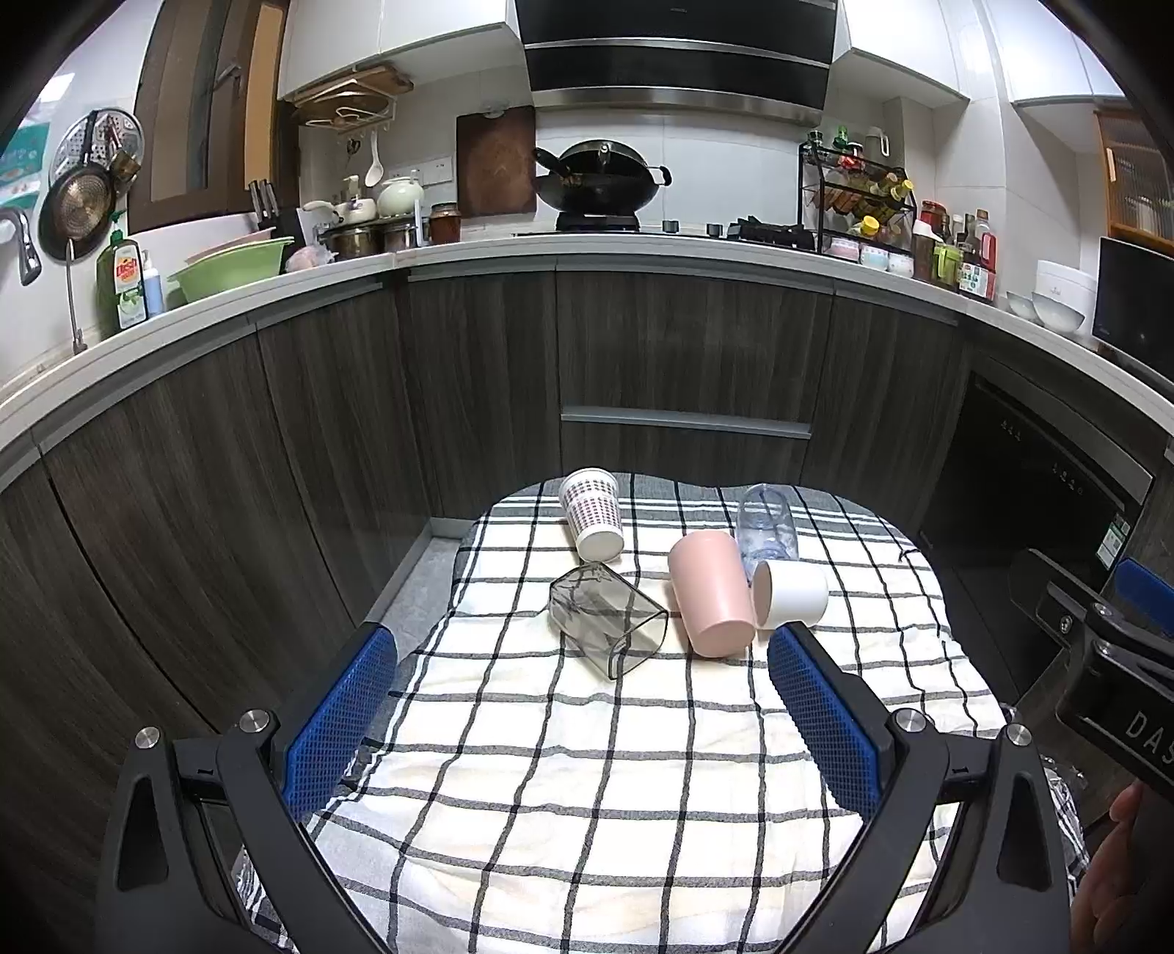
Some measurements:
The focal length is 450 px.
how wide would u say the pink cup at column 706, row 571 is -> Somewhere near 0.06 m.
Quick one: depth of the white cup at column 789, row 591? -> Its depth is about 0.37 m.
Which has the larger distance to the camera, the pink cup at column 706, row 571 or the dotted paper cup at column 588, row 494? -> Probably the dotted paper cup.
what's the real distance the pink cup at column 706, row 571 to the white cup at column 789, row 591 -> Looks like 0.08 m.
